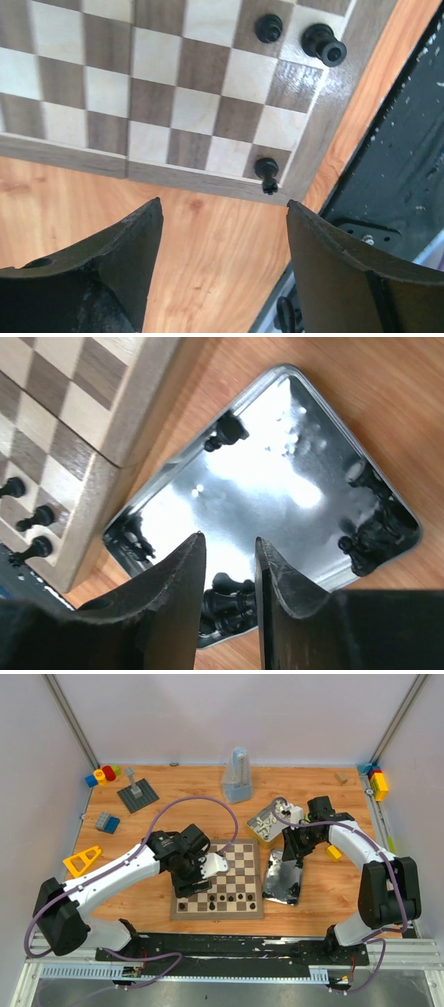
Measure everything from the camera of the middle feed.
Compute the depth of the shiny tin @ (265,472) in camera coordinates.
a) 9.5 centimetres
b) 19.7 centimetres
b) 19.7 centimetres

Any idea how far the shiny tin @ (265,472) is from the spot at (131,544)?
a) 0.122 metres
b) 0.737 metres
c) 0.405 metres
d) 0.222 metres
a) 0.122 metres

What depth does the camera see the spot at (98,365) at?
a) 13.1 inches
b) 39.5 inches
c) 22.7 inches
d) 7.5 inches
d) 7.5 inches

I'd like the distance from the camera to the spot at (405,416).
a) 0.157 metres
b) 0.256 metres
a) 0.157 metres

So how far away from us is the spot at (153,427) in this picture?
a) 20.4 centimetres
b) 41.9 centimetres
a) 20.4 centimetres

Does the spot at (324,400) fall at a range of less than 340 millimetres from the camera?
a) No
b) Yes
b) Yes

